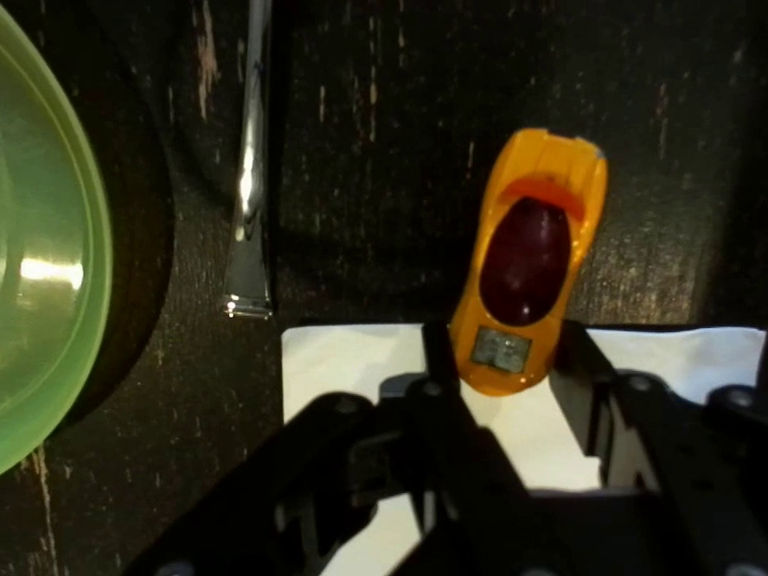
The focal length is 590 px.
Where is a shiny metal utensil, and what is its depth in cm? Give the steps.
Location: (246, 285)
Endpoints: (247, 38), (248, 316)
Apparent size = √((248 − 247)² + (316 − 38)²) = 278 px
True size ≈ 8.5 cm
Depth = focal length × true size / apparent size = 590 × 8.5 / 278 = 18.0 cm
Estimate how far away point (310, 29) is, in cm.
17.2
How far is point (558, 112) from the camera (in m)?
0.178
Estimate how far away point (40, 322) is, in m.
0.191
